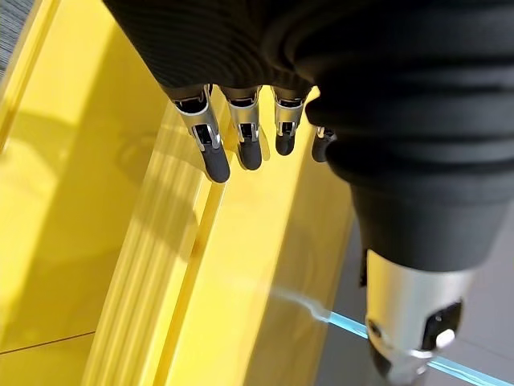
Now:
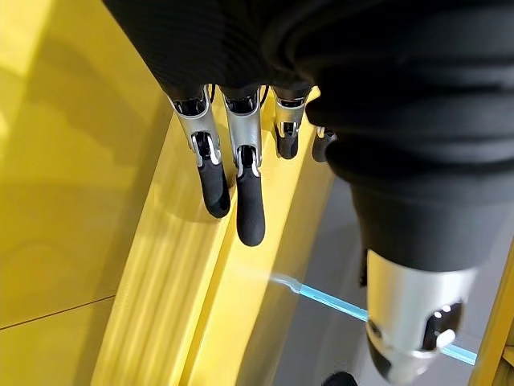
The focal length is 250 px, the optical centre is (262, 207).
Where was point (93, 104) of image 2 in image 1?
[120, 146]
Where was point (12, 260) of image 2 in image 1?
[42, 281]
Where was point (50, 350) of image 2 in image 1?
[71, 372]
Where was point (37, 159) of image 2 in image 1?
[70, 193]
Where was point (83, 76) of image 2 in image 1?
[113, 123]
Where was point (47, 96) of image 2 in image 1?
[81, 140]
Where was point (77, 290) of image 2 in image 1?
[99, 314]
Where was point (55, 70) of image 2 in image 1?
[89, 119]
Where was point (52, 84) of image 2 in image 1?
[86, 131]
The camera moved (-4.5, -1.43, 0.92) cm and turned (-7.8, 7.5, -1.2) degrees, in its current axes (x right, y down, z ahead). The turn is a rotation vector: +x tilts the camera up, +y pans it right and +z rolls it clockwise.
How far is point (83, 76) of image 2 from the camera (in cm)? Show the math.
Same point in image 1: (113, 123)
Lens distortion: small
Without the rotation = (113, 123) rotated by (7.8, -7.5, 1.2) degrees = (55, 68)
Parallax in x = 55 - 83 = -28 px
Pixels from centre = 55 - 262 = -207 px
Depth = (focal length * move right - pixels from centre * move ahead) / parallax = (250 * (-4.5) - (-207) * 0.92) / (-28) = (-1125 - (-190.44)) / (-28) = -934.56 / (-28) = 33.4 cm
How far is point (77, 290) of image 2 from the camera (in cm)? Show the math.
Same point in image 1: (99, 314)
Lens distortion: small
Without the rotation = (99, 314) rotated by (7.8, -7.5, 1.2) degrees = (56, 280)
Parallax in x = 56 - 77 = -21 px
Pixels from centre = 56 - 262 = -206 px
Depth = (focal length * move right - pixels from centre * move ahead) / parallax = (250 * (-4.5) - (-206) * 0.92) / (-21) = (-1125 - (-189.52)) / (-21) = -935.48 / (-21) = 44.5 cm
